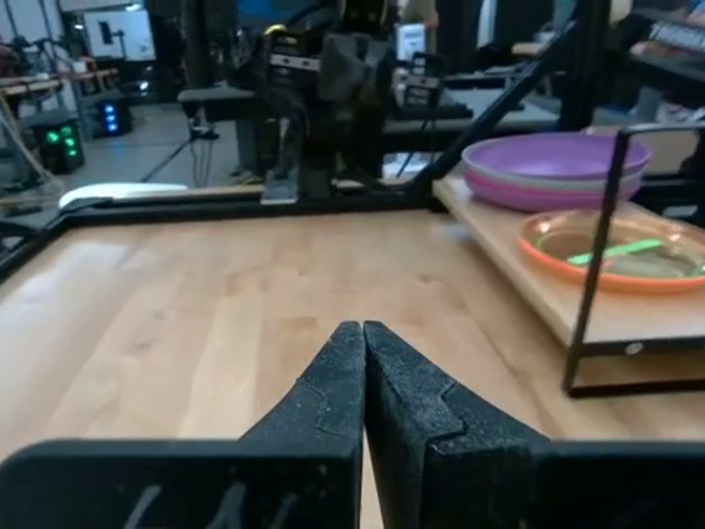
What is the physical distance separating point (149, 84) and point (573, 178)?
4868mm

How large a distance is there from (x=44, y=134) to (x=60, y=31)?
1088 millimetres

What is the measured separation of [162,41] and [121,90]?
60.6 centimetres

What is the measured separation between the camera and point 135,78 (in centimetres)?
444.2

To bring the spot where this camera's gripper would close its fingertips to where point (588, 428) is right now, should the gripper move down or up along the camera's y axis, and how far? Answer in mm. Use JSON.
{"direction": "down", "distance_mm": 82}

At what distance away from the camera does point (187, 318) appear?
43.2 cm

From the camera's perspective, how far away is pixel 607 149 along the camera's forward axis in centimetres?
59.3

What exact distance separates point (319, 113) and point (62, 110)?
4331mm

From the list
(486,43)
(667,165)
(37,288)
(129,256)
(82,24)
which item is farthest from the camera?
(82,24)

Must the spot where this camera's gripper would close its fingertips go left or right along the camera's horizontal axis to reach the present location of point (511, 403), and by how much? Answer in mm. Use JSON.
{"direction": "right", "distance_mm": 104}

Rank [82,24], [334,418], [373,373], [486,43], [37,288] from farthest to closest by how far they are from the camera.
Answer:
[82,24], [486,43], [37,288], [373,373], [334,418]

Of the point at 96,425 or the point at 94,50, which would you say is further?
the point at 94,50

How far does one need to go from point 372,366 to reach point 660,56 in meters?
0.684

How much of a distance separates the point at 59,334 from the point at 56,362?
0.150 feet

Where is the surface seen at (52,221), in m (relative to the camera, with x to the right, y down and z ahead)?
(-0.419, -0.061, 0.632)

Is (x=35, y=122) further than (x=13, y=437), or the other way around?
(x=35, y=122)

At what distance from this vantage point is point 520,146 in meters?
0.636

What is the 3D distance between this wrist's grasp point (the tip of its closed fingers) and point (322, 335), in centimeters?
29.8

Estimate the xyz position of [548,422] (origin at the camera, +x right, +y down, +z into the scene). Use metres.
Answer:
(0.123, 0.100, 0.308)

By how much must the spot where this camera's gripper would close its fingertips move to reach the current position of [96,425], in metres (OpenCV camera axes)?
(-0.174, 0.087, 0.194)

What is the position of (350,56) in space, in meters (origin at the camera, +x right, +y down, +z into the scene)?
(-0.003, -0.192, 0.440)

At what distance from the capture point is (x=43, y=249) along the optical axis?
588 millimetres

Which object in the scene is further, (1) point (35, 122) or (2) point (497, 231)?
(1) point (35, 122)

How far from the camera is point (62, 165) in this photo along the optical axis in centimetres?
381.8

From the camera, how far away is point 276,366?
36.4cm

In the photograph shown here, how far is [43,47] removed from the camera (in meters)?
3.934

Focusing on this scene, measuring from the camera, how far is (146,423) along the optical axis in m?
0.306
